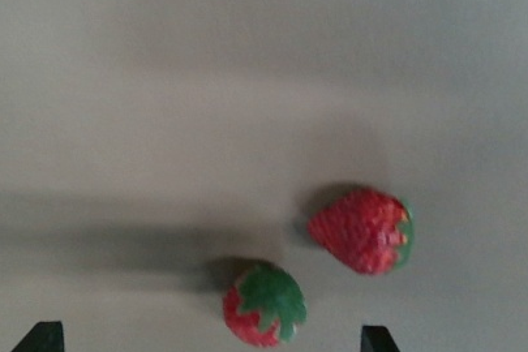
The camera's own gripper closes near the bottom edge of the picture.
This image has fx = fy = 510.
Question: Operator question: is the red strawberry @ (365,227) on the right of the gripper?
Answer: yes

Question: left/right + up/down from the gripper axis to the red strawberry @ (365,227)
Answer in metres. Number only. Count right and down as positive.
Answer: 0.05, -0.03

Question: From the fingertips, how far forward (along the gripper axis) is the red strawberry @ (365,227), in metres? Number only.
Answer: 0.02

